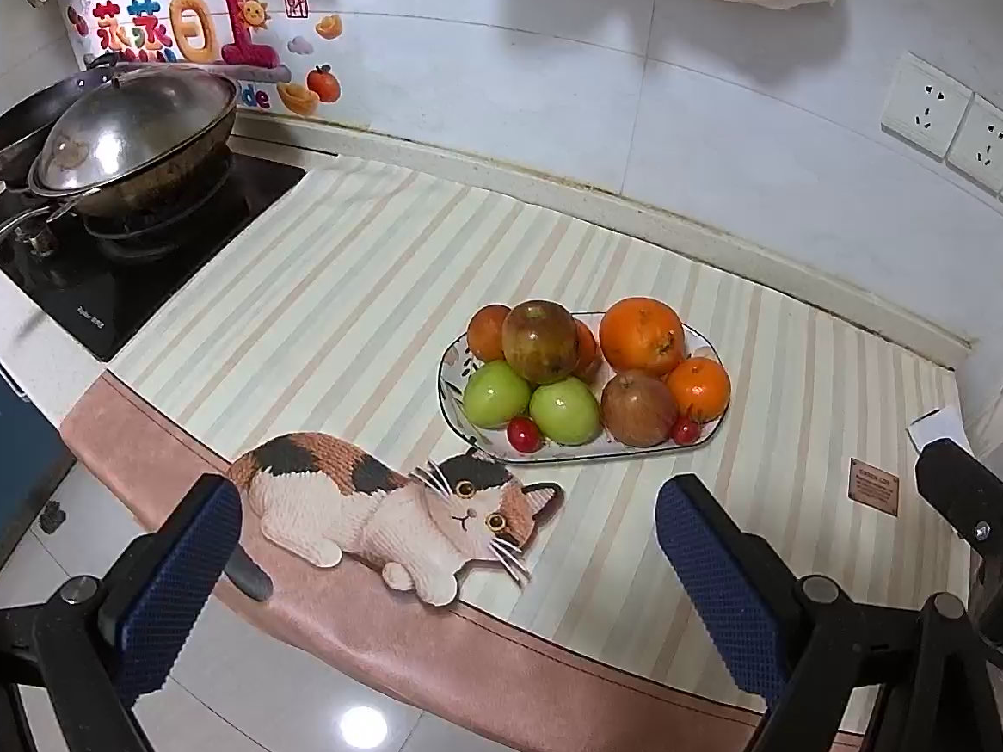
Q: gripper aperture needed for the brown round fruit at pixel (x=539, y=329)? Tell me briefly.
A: I'd put it at 5.8 centimetres.
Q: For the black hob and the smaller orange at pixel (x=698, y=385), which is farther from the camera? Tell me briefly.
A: the black hob
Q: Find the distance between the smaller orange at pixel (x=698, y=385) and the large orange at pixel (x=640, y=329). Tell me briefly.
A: It comes to 7.2 centimetres.
